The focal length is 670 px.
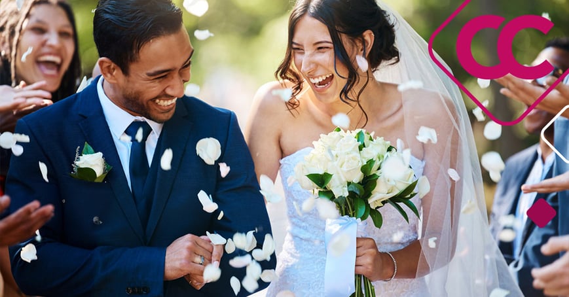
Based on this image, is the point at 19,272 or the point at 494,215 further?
the point at 494,215

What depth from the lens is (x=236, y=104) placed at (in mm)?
5645

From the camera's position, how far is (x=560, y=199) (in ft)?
11.1

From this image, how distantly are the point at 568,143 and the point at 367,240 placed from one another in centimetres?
120

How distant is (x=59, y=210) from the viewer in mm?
2727

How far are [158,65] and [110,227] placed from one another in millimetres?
686

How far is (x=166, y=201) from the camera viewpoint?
2762 millimetres

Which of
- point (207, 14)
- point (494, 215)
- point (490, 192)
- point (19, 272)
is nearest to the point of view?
point (19, 272)

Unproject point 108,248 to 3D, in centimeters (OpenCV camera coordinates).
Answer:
(-71, 40, 269)

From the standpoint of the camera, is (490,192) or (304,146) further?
(490,192)

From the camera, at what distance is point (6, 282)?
338cm

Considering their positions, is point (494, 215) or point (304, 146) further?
point (494, 215)

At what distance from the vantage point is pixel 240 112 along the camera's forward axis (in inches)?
217

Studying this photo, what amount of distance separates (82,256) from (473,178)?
5.45 feet

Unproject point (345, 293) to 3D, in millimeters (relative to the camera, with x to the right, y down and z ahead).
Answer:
(231, 551, 2551)

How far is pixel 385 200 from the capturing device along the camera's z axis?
2543mm

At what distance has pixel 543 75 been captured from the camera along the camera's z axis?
2955 mm

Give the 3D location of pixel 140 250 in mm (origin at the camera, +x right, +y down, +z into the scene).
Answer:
(-573, 408, 2672)

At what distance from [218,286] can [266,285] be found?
20 cm

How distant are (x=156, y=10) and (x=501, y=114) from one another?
14.3 feet

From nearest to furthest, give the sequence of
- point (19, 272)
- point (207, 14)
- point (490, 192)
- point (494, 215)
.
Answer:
point (19, 272), point (494, 215), point (207, 14), point (490, 192)

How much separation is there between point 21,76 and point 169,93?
1.23 metres

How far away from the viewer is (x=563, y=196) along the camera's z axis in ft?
11.0
